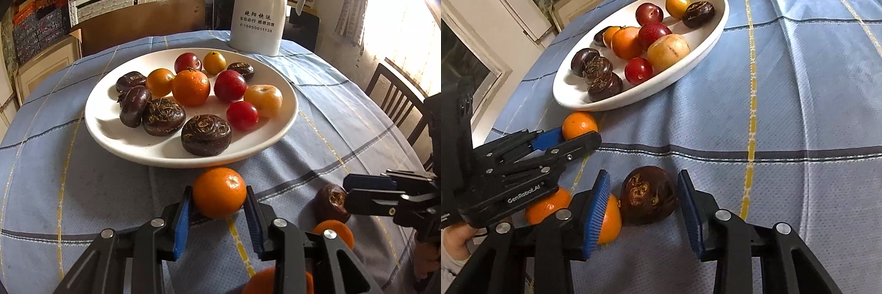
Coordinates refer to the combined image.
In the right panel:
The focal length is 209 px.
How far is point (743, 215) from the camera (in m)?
0.107
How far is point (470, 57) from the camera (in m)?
1.041
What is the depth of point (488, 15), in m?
0.974
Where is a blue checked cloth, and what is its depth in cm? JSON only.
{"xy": [795, 113], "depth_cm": 12.3}
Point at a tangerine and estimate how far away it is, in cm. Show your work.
Pixel: (579, 124)
Edges: (561, 129), (595, 119)
Apparent size = √((595 - 561)² + (129 - 119)²) = 35 px
Real size ≈ 3.4 cm
Distance from the camera = focal length × real size / apparent size = 209 × 3.4 / 35 = 20.3 cm
